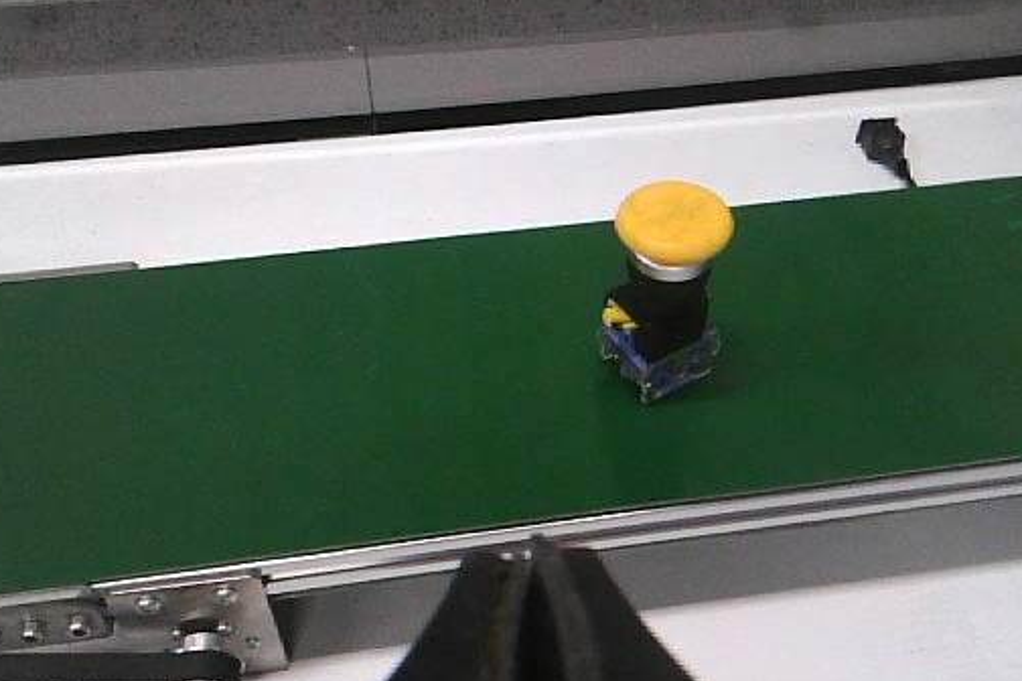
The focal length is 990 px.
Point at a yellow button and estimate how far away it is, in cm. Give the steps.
Position in the image: (676, 223)
Endpoints: (615, 222), (735, 222)
Size in pixels = 735 − 615 = 120 px
Actual size ≈ 3.8 cm
Distance from the camera = focal length × actual size ÷ size in pixels = 990 × 3.8 ÷ 120 = 31.4 cm
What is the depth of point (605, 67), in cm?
59.0
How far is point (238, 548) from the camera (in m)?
0.329
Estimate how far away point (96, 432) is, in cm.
36.1
